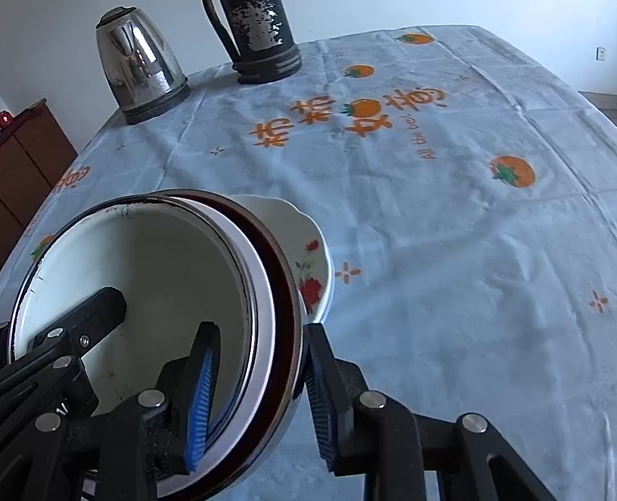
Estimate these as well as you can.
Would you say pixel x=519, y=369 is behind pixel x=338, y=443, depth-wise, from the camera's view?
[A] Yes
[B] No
A
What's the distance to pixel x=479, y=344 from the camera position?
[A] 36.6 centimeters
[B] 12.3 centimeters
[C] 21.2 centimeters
C
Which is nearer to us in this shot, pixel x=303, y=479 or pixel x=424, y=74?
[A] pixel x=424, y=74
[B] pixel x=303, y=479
B
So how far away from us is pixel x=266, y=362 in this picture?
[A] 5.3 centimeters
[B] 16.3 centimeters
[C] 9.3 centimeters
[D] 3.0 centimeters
C
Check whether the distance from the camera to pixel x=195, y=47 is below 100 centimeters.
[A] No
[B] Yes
A
